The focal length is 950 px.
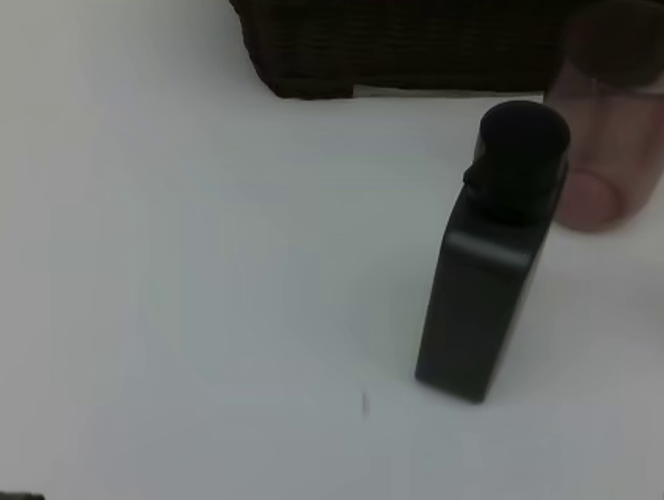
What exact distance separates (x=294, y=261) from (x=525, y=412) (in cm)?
13.5

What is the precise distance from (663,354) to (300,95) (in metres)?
0.245

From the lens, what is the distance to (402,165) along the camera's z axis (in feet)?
1.734

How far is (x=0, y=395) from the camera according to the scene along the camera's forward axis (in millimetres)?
419

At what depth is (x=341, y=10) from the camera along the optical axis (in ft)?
1.624

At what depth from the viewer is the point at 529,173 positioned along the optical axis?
34.2cm

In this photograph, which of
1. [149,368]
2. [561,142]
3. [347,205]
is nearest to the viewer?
[561,142]

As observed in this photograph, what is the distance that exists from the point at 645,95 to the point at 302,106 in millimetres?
207

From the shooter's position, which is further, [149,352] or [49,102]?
[49,102]

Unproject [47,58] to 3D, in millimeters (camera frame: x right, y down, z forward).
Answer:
(-170, -114, 575)

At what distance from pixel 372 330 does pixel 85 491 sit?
14.9 centimetres

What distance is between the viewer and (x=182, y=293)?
0.462 meters

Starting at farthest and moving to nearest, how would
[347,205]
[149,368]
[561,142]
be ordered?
[347,205], [149,368], [561,142]

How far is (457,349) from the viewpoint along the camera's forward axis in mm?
401

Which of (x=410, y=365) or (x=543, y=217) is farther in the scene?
(x=410, y=365)

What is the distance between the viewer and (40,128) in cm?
53.4

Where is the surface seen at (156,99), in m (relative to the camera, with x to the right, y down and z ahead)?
(-0.102, -0.087, 0.555)

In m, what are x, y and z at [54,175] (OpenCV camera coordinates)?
(-0.148, -0.040, 0.511)

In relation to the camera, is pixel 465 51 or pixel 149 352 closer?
pixel 149 352

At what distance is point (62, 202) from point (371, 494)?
0.741 feet

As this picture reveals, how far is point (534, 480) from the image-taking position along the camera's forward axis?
40.5 centimetres

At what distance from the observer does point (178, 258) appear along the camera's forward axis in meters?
0.476
